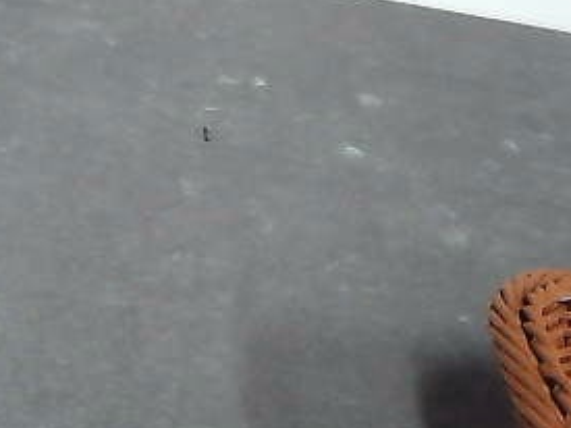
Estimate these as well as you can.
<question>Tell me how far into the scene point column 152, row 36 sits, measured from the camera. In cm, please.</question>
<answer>Around 58.7 cm</answer>
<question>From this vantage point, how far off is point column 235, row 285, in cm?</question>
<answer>Around 37.8 cm</answer>
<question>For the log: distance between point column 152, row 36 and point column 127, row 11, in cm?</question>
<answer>Around 4.1 cm</answer>
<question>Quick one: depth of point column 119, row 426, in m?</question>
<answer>Around 0.295 m</answer>
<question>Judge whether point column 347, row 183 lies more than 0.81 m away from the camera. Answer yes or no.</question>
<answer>No</answer>
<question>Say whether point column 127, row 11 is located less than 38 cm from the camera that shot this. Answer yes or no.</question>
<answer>No</answer>
